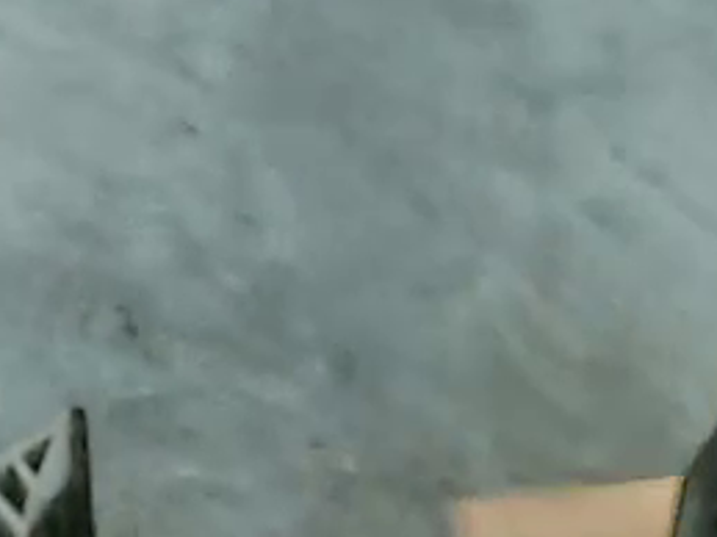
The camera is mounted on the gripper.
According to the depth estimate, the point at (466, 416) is 0.160 meters from the camera.
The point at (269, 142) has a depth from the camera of 0.165 meters.
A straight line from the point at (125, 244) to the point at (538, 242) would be 0.054 meters long.
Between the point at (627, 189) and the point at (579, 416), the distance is 0.031 meters.
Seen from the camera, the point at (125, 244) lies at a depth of 0.159 meters.
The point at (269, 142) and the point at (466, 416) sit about 0.044 meters from each other.
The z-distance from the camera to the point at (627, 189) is 0.169 meters.
